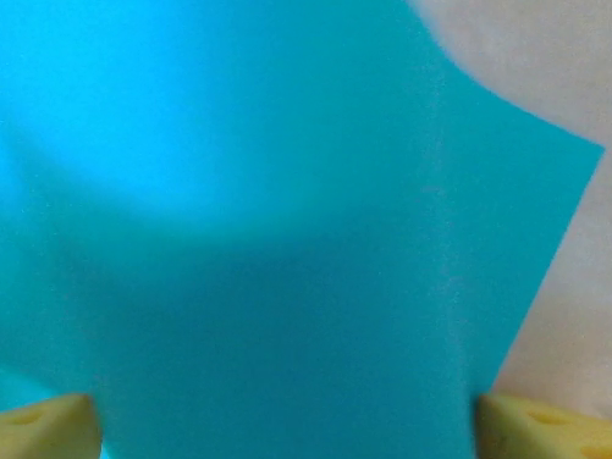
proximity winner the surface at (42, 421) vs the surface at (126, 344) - The surface at (42, 421).
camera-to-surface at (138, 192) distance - 9.1 cm.
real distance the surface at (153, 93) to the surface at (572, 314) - 8.6 cm.
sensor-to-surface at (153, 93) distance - 8.7 cm.
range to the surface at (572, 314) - 8.9 cm.
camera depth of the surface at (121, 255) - 9.4 cm.
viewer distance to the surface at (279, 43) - 8.3 cm.
